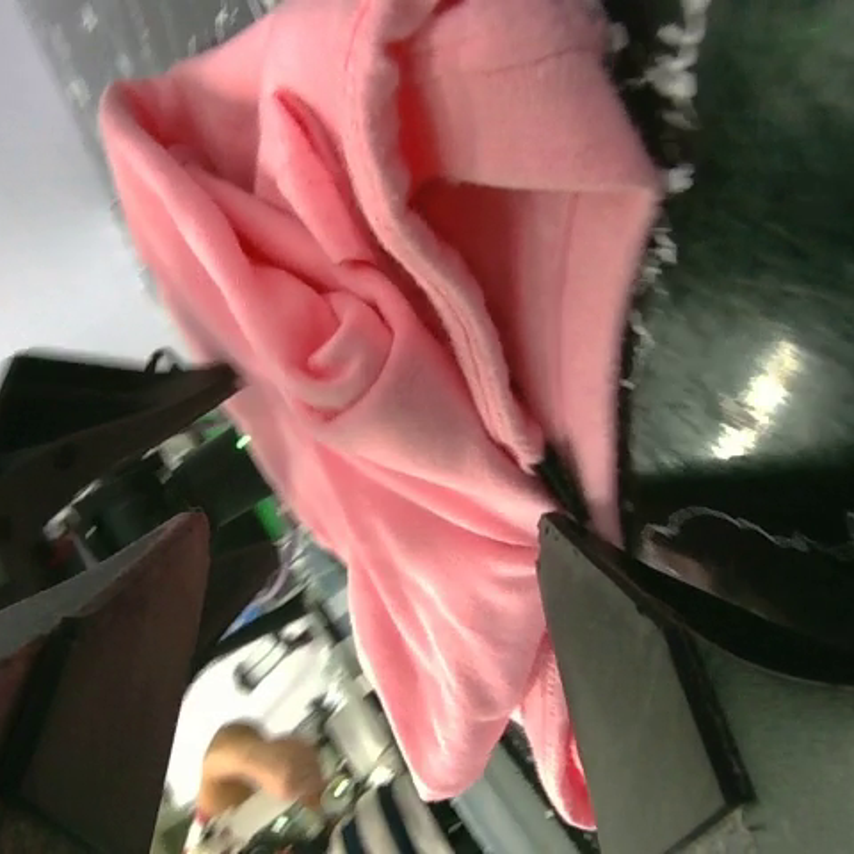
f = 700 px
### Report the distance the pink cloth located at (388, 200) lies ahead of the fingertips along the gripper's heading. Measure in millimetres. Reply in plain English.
Measured along the approach axis, the fingertips are short of the pink cloth located at (388, 200) by 11 millimetres.

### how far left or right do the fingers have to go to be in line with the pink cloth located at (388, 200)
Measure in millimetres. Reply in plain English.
In the left-right direction, the pink cloth located at (388, 200) is displaced from the claw by 4 millimetres right.

